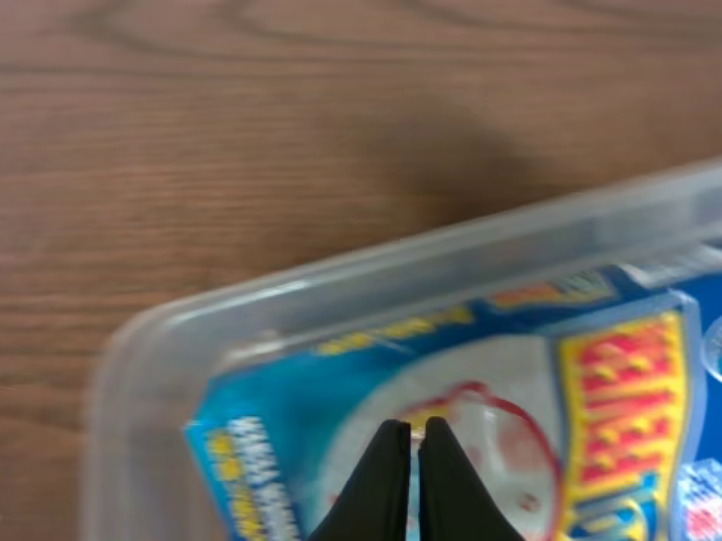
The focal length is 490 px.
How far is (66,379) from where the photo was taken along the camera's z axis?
0.22 m

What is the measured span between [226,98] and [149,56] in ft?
0.20

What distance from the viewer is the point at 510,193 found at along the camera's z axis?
0.23m

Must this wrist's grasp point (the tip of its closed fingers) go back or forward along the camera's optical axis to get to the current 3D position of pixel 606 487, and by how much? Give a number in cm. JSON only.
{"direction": "forward", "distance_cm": 4.1}

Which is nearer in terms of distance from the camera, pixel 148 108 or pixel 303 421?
pixel 303 421

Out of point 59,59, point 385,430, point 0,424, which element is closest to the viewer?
point 385,430

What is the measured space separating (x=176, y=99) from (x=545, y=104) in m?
0.20

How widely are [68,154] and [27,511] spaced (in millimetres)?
176

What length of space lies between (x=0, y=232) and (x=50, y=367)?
0.08m

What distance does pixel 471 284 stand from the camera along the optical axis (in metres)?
0.22

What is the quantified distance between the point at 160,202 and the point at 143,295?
5.1cm

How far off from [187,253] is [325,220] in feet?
0.22

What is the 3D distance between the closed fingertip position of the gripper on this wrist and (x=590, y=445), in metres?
0.08

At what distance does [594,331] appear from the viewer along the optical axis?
0.464ft

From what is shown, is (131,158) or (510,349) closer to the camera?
(510,349)

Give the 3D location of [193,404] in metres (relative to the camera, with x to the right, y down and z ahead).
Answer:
(-0.070, 0.057, 0.211)

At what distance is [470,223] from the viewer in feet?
0.75

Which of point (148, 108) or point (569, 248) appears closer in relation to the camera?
point (569, 248)

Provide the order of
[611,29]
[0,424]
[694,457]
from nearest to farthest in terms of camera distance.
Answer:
1. [694,457]
2. [0,424]
3. [611,29]

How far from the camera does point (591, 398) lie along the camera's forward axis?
0.14 m

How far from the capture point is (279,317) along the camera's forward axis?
0.22 metres

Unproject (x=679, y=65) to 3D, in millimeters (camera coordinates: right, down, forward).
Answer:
(175, -113, 253)

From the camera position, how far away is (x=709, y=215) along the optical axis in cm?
21.7

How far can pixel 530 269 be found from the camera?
0.22m

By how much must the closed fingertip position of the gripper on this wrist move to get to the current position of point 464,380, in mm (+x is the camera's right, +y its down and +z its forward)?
(24, -1, 48)

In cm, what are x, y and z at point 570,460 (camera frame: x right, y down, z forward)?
(6.2, 5.6, 13.8)

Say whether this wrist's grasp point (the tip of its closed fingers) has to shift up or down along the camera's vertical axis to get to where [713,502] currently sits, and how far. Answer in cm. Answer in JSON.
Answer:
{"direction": "down", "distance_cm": 3.6}
